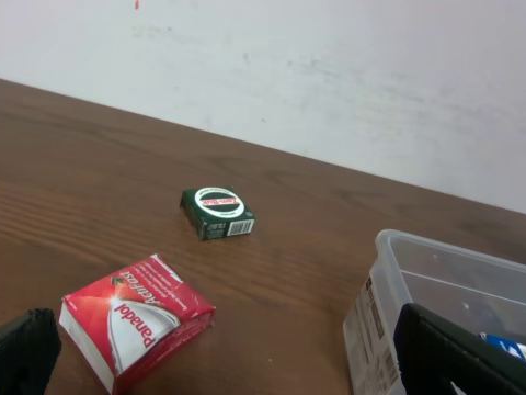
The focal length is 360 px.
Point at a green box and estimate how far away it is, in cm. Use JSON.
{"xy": [219, 214], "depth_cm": 37.5}
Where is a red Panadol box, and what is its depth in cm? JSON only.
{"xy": [136, 313], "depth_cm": 24.1}
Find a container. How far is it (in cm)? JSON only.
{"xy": [499, 296], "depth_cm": 29.6}
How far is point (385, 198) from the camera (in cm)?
55.8
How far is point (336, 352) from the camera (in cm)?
29.6
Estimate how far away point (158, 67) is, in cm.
56.9
